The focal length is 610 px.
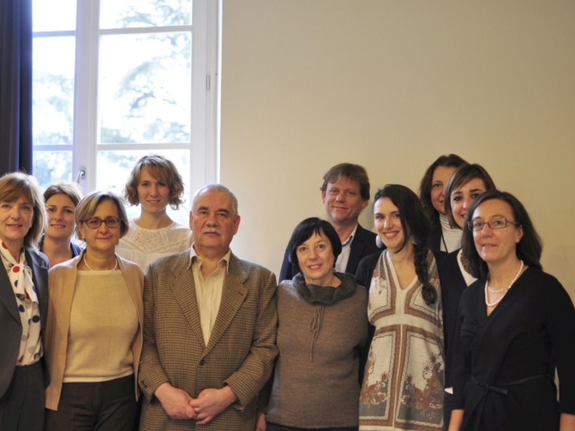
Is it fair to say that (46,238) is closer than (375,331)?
No

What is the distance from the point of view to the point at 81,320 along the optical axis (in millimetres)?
2436

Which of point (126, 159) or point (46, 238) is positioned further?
point (126, 159)

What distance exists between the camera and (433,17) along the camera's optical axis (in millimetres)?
3523

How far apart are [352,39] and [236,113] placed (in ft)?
2.65

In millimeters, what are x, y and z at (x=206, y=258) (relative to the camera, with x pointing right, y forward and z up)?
(-353, 2638, -188)

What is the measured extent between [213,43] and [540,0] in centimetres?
197

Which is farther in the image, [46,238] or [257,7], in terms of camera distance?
[257,7]

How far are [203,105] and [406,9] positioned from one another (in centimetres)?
138

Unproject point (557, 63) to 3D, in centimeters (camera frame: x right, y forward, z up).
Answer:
(152, 346, 85)

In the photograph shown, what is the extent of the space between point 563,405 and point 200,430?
1.33 m

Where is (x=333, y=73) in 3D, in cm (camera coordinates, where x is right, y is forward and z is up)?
(27, 356, 83)

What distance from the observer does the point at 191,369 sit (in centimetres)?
243

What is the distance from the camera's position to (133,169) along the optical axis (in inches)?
128

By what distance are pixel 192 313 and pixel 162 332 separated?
14cm

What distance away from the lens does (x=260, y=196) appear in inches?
140

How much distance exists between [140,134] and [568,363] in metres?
2.88

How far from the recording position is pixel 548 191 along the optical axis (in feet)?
11.3

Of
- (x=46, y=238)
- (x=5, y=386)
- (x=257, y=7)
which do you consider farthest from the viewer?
(x=257, y=7)

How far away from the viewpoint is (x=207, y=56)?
3931 mm

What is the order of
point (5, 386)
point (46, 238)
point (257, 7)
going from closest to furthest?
point (5, 386) → point (46, 238) → point (257, 7)

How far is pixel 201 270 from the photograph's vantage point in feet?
8.63

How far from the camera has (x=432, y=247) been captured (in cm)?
292
